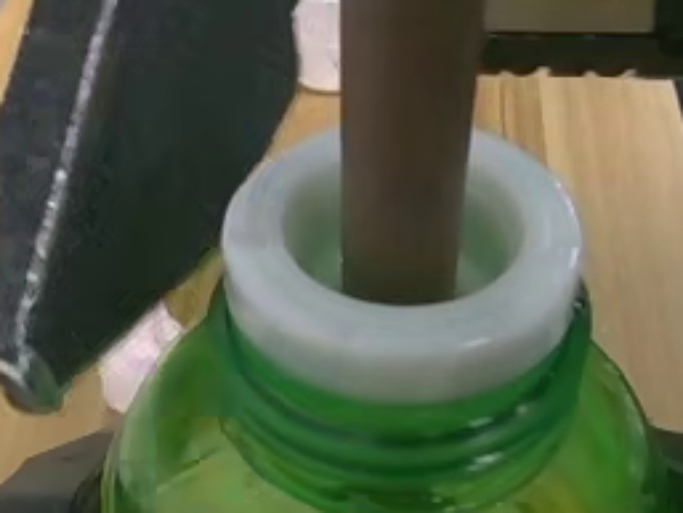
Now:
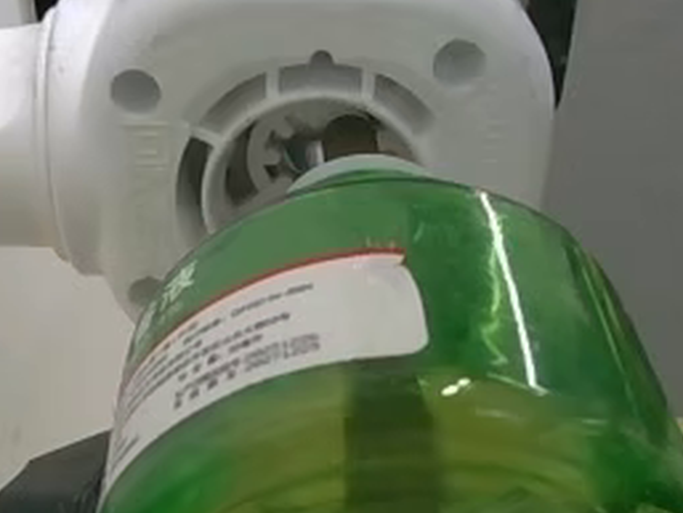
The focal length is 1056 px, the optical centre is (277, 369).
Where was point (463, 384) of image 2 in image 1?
moved
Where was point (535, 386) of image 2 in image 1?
moved
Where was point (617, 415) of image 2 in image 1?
on the gripper
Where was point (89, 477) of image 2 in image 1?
on the gripper
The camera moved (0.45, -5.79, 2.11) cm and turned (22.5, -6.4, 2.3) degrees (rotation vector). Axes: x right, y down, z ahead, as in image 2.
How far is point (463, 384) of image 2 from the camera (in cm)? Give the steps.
In image 1: it moved, so can't triangulate
Depth by eye ≈ 6.1 cm
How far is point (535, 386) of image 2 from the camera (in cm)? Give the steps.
In image 1: it moved, so can't triangulate
Depth by eye ≈ 6.2 cm
